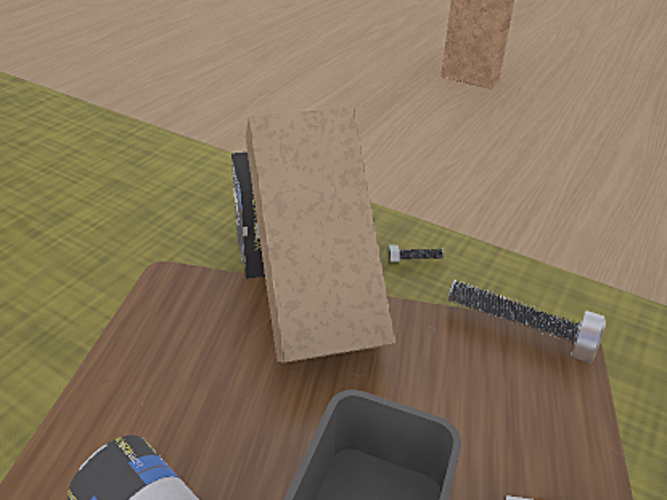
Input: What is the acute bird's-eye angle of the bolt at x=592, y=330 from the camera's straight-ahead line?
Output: 65°
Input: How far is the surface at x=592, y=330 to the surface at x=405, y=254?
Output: 104 mm
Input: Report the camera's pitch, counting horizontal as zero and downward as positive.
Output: 39°
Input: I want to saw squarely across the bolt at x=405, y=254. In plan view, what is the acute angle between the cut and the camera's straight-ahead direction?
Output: 5°
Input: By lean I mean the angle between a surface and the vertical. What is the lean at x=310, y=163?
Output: 47°
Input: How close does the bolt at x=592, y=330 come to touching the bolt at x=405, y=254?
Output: 31 mm
